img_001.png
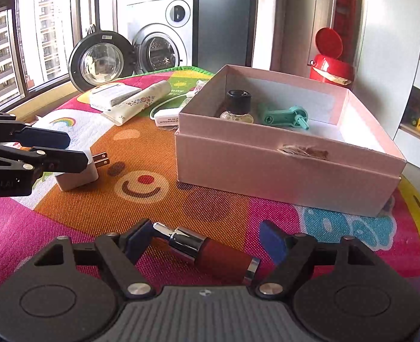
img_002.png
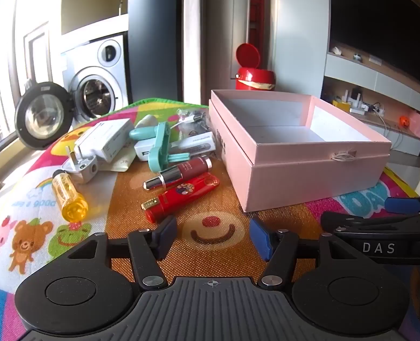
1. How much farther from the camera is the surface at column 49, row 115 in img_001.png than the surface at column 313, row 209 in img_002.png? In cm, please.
14.3
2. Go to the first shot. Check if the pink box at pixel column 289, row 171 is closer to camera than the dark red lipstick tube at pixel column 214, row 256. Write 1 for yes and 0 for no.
0
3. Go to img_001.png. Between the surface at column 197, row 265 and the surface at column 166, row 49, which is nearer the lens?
surface at column 197, row 265
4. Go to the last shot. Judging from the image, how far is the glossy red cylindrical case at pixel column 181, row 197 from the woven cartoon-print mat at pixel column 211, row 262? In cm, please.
6.9
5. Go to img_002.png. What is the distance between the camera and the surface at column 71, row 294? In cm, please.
4.4
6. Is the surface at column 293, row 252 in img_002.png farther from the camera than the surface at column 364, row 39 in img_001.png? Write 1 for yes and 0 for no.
0
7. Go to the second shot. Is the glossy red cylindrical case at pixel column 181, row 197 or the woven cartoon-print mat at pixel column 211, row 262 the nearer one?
woven cartoon-print mat
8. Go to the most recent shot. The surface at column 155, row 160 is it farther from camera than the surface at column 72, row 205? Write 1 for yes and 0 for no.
1
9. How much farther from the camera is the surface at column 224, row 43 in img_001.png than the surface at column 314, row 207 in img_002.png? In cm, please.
93.0
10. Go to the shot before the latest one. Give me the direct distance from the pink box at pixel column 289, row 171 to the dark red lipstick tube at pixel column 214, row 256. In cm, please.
8.8
